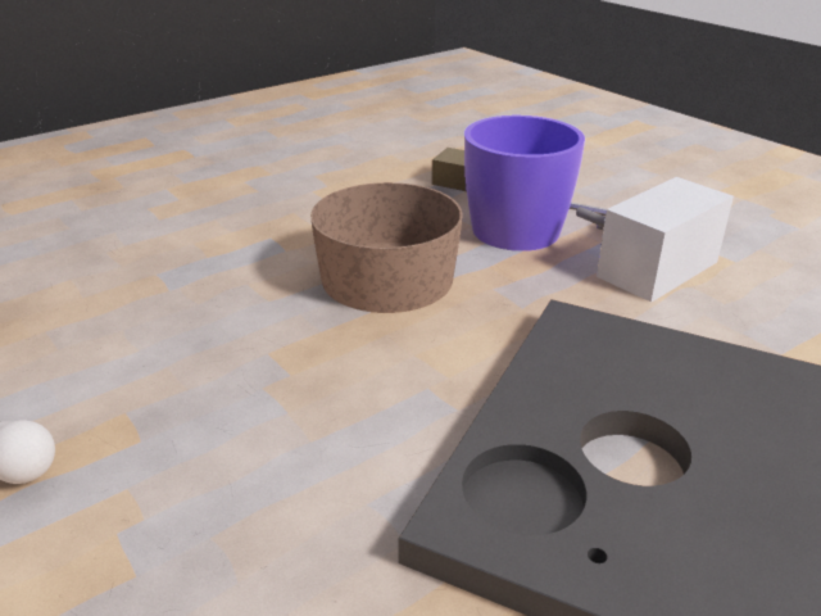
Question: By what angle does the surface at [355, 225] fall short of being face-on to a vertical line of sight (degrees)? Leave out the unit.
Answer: 84

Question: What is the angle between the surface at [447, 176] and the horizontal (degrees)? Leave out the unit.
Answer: 90

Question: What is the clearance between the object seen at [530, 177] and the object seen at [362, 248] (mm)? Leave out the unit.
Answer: 29

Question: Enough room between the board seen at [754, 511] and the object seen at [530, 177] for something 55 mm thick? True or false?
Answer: true

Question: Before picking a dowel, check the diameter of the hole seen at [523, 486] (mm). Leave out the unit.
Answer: 54

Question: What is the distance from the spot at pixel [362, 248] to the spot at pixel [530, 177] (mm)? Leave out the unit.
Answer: 133

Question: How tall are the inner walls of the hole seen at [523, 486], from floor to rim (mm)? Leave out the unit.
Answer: 10

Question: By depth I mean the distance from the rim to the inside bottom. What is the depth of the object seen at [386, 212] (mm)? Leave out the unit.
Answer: 44

